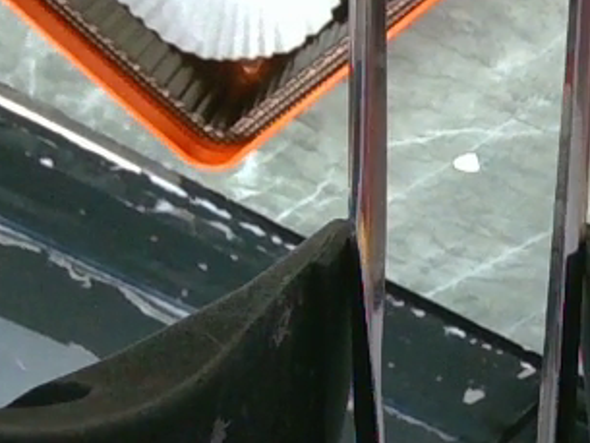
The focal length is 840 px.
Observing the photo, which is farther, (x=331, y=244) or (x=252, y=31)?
(x=252, y=31)

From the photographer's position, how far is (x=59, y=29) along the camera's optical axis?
281 mm

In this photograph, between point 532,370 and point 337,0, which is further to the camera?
point 532,370

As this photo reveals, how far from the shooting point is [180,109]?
0.296m

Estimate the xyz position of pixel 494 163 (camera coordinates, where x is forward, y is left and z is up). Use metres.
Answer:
(0.332, -0.080, 0.023)

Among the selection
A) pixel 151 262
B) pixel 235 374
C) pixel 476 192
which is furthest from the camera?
pixel 151 262

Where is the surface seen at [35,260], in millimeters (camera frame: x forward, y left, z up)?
(415, 111, -16)

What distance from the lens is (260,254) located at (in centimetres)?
39.0

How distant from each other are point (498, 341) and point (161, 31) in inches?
8.05

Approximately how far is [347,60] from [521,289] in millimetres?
157

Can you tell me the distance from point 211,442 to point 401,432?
36.7cm

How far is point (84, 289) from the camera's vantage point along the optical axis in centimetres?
41.9

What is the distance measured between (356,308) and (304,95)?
0.443 feet

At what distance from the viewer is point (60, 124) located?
373mm

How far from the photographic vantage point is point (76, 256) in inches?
16.17

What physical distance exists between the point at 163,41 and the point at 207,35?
0.59 inches

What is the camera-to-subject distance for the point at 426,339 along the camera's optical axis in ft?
1.306

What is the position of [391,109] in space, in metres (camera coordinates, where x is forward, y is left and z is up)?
(0.328, -0.038, 0.044)

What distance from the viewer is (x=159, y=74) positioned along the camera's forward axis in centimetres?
29.5

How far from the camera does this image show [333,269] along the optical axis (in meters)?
0.134

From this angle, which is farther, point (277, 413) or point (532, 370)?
point (532, 370)

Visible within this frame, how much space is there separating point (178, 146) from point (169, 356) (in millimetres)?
199

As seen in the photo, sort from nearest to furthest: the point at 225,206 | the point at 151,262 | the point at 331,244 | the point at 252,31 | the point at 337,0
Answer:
1. the point at 331,244
2. the point at 337,0
3. the point at 252,31
4. the point at 225,206
5. the point at 151,262
